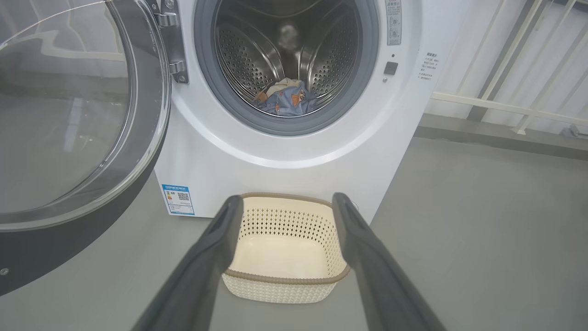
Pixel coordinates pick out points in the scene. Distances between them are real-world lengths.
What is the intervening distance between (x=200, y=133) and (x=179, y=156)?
3.30 inches

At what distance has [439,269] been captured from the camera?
0.570 meters

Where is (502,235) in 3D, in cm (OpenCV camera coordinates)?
(66.0, 23.4, 69.0)

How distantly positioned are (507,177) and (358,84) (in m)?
1.029

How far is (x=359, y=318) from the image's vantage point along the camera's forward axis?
45.8 centimetres

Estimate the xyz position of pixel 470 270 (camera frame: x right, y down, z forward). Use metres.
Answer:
(0.464, 0.286, 0.577)

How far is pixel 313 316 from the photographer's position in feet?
1.492

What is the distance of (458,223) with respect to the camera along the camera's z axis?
28.10 inches

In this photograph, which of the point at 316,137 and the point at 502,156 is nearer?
the point at 316,137

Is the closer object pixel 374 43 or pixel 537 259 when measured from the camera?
pixel 374 43

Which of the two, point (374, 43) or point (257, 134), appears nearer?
point (374, 43)

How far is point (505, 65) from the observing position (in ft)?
3.754

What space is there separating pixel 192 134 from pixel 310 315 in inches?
17.24

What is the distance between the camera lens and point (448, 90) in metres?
1.262

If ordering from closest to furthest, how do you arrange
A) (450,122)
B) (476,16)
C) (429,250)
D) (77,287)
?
(77,287), (429,250), (476,16), (450,122)

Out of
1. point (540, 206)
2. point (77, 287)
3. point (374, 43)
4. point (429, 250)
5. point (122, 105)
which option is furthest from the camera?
point (540, 206)

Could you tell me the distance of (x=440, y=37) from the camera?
0.359 meters

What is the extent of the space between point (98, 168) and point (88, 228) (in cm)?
9.2

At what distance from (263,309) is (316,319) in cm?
10.8

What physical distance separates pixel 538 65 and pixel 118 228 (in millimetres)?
1966

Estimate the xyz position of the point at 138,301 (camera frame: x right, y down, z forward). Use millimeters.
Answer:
(-316, 284, 442)

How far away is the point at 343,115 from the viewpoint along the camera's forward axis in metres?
0.459

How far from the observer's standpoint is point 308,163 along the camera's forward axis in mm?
511
